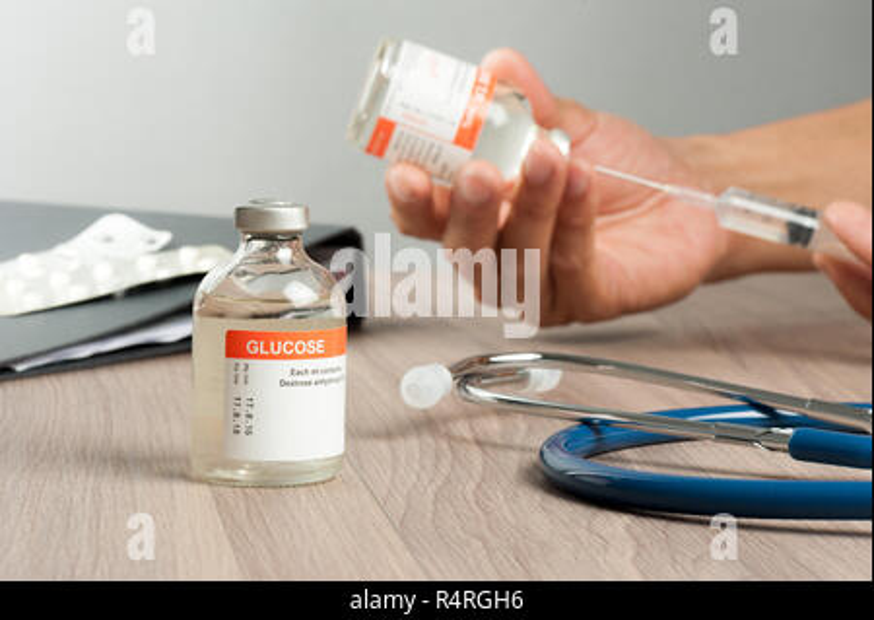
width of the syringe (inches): 0.6
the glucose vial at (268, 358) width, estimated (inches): 1.5
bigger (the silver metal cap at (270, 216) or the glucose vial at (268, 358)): glucose vial
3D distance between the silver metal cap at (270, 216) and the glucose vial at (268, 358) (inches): 1.5
